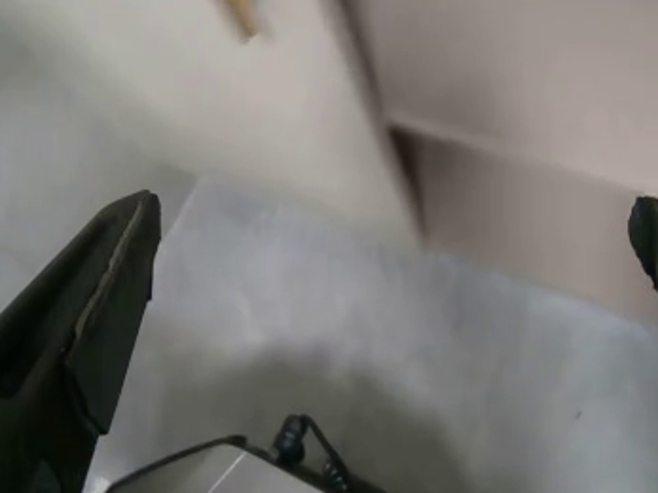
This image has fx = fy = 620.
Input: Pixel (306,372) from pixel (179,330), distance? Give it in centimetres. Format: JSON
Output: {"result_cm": 22.3}
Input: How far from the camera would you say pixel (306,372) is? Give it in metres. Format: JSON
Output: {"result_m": 0.912}
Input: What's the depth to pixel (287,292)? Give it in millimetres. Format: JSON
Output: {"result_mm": 959}
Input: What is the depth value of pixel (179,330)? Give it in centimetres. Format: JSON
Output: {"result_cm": 99.1}
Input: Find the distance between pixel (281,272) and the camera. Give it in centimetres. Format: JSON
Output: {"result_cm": 97.4}
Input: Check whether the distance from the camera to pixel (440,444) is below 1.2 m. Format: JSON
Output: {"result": true}
